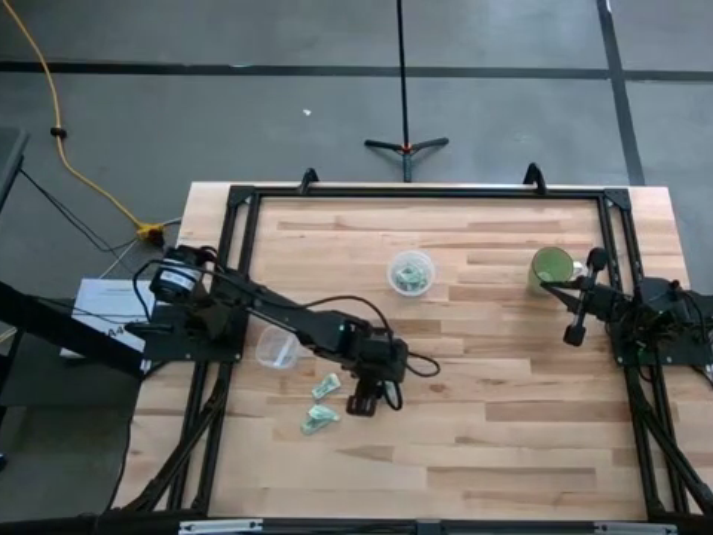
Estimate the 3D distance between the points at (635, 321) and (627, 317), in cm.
1.6
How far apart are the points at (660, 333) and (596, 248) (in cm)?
21.1
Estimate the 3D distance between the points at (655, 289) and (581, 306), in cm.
14.1
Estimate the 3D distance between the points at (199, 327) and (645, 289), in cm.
79.5
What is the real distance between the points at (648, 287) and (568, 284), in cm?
14.3
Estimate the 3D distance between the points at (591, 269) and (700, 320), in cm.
20.4
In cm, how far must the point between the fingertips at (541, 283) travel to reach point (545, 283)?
1.0
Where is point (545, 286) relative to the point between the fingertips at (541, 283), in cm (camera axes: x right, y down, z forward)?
0.6, 0.5, -0.8
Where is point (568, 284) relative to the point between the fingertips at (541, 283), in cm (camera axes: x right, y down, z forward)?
4.5, 0.2, -2.1
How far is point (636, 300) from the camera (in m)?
0.82
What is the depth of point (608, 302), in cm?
80.7
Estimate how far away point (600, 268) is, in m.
0.87
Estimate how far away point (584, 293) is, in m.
0.89
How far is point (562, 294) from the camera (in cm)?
89.0
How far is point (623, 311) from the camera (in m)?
0.86
